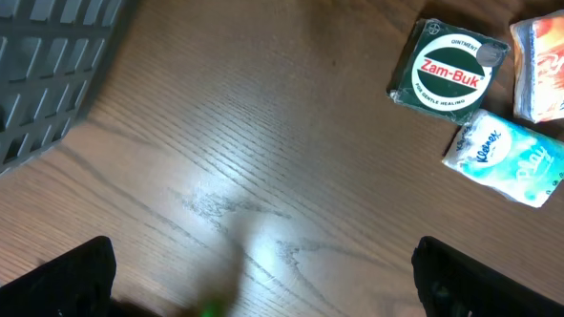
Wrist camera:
Along the tool axis, the light blue packet sits beyond the tool tip by 13.5 cm.
Seen from the wrist camera, the light blue packet is offset from the fingertips by 18.6 cm right.
The dark green Zam-Buk tin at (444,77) appears at a camera distance of 22.9 cm.
I need to move sideways to line up with the dark green Zam-Buk tin, and the move is 13.7 cm right.
Looking through the wrist camera, the vertical separation between the gripper's forward line and the dark green Zam-Buk tin is 1.7 cm up.
